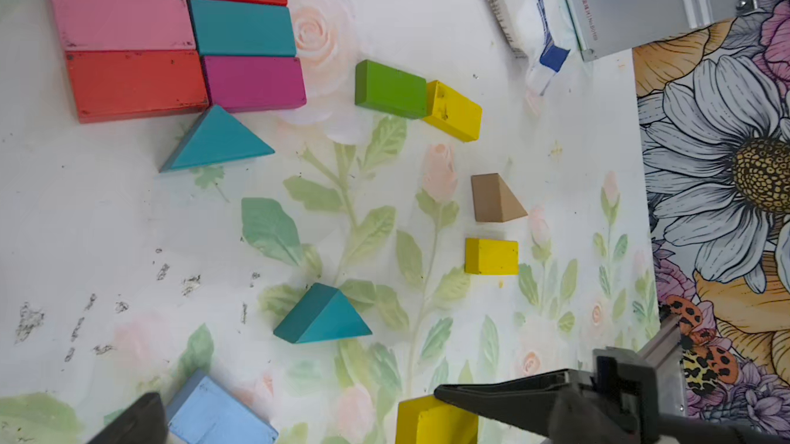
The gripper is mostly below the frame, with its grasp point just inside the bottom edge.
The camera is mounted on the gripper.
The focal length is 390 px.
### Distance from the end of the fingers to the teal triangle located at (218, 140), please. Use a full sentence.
The distance separating the teal triangle located at (218, 140) from the fingertips is 156 millimetres.

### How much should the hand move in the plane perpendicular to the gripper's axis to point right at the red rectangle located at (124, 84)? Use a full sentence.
Centering the claw on the red rectangle located at (124, 84) means moving it 119 millimetres to the left and 45 millimetres up.

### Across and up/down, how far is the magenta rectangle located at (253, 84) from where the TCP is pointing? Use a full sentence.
To point right at the magenta rectangle located at (253, 84), I need to shift 66 millimetres to the left and 36 millimetres up.

